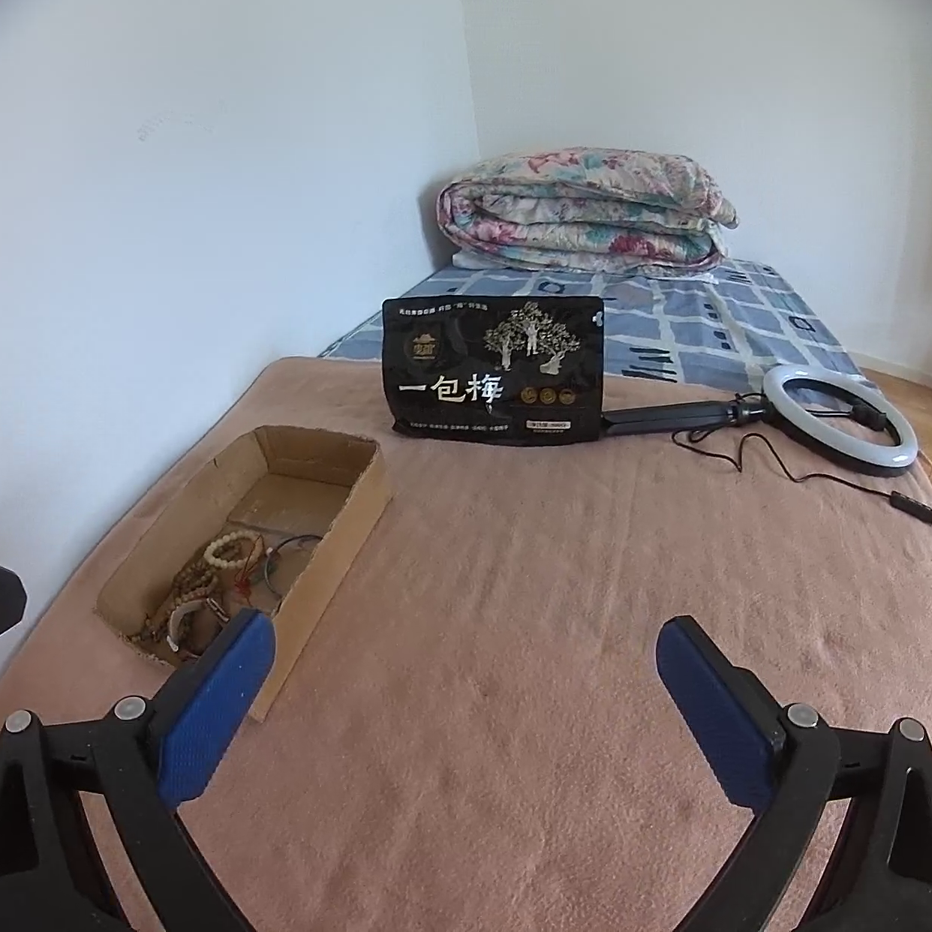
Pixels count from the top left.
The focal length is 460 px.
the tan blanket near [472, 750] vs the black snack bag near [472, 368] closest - the tan blanket
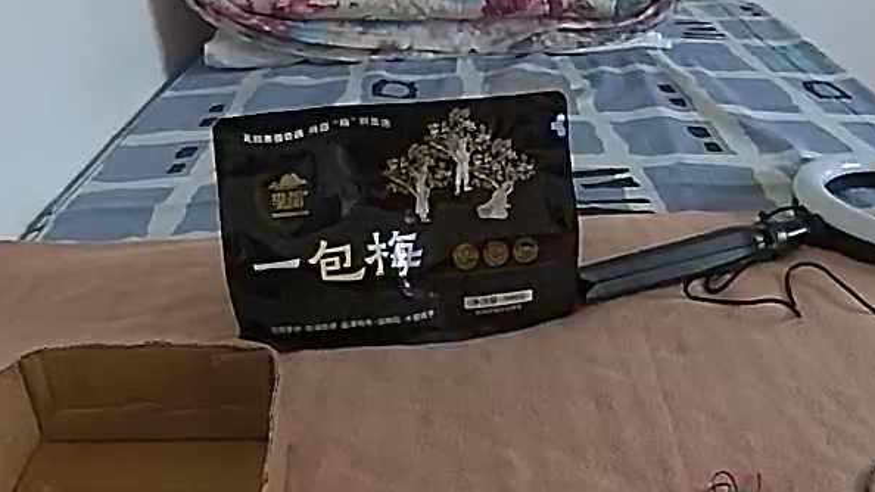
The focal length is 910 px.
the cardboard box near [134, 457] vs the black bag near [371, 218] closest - the cardboard box
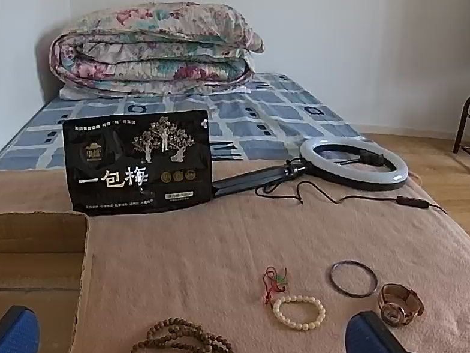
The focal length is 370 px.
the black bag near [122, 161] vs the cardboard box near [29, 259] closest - the cardboard box
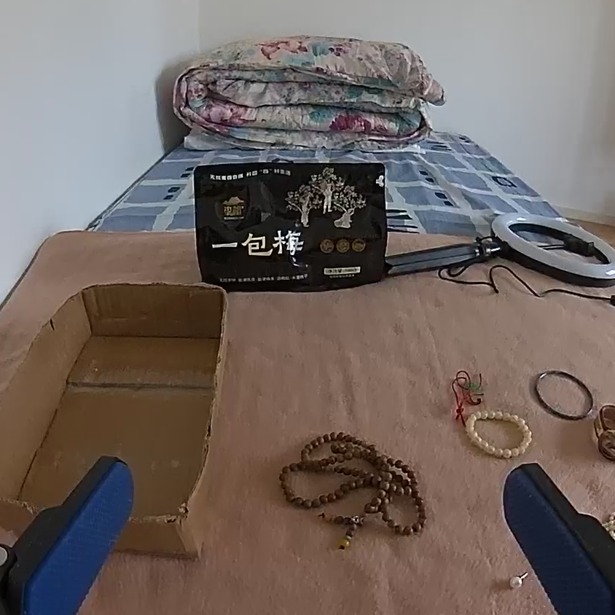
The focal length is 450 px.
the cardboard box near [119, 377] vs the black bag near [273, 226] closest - the cardboard box
